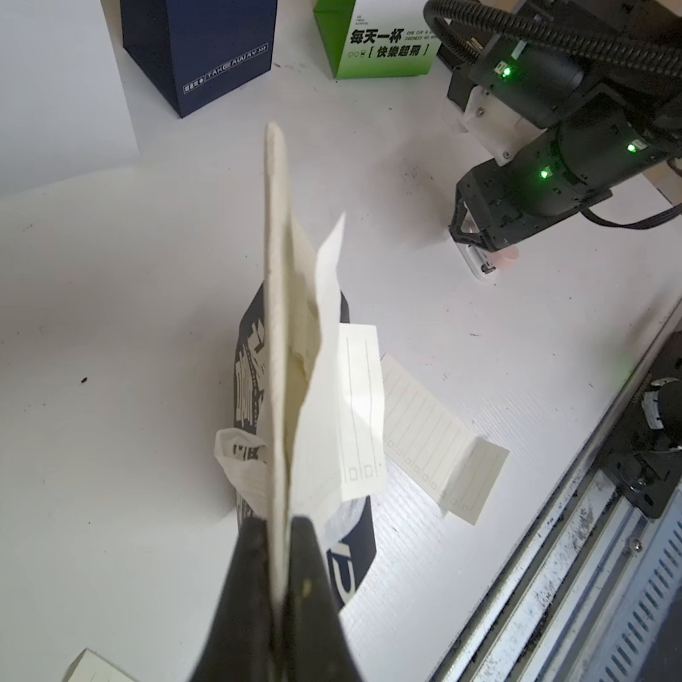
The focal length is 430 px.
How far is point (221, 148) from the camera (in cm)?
42.5
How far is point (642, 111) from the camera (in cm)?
24.8
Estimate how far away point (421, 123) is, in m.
0.490
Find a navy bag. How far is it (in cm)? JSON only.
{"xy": [196, 23], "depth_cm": 35.9}
